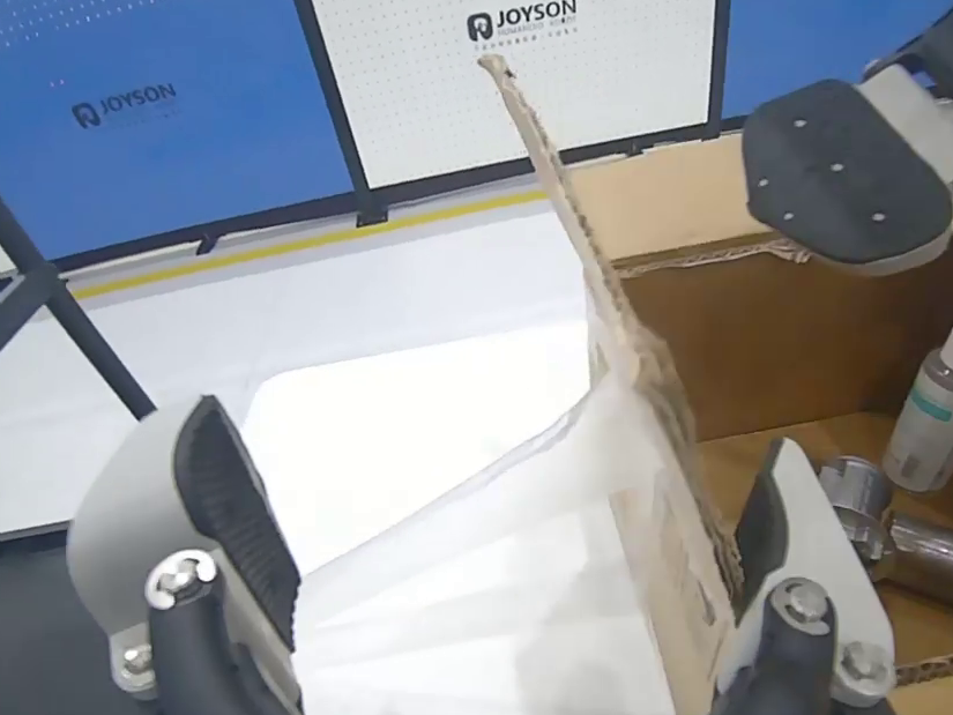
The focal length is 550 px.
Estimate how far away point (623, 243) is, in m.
0.32
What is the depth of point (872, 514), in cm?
29.2
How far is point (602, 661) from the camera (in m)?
0.31
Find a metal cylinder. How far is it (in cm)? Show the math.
Position in the image: (940, 561)
Endpoints: (930, 596), (950, 530)
Span in the image = sqrt((950 - 930)**2 + (596 - 530)**2) = 69 px
Physical span ~ 3.7 cm
Distance = focal length * physical span / span in the image = 550 * 3.7 / 69 = 29.5 cm
